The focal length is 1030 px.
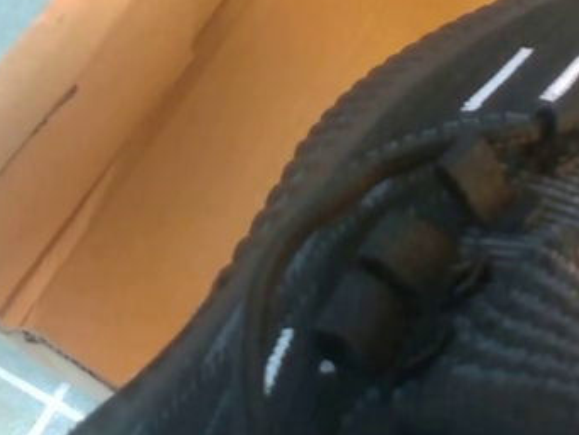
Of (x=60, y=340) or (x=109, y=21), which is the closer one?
(x=109, y=21)

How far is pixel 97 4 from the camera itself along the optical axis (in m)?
0.254

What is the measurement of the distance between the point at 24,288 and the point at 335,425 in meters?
0.241

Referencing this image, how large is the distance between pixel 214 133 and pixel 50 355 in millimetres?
95

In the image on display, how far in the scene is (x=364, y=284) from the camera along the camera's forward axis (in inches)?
4.32

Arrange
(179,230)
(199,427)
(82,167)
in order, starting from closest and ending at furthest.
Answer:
(199,427)
(82,167)
(179,230)

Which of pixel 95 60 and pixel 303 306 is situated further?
pixel 95 60

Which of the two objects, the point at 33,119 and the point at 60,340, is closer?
the point at 33,119

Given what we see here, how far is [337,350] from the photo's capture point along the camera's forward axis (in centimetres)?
10.8

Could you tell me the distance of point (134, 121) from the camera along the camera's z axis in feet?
1.138

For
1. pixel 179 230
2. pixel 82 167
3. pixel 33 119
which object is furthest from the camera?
pixel 179 230

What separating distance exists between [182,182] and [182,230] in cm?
1.7

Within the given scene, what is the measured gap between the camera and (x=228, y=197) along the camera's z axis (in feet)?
1.185

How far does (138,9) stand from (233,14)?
10.8 cm

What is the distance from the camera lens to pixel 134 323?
346 millimetres

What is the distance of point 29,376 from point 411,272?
265mm

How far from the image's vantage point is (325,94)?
375 millimetres

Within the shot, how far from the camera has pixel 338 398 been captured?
4.26 inches

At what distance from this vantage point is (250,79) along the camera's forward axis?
371 millimetres

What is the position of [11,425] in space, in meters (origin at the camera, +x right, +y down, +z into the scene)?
(-0.092, 0.069, 0.345)

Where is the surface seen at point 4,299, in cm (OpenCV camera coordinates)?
(-8.5, 2.5, 31.2)

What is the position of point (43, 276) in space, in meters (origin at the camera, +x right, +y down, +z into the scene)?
(-0.081, 0.019, 0.342)

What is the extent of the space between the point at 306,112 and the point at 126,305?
3.70 inches
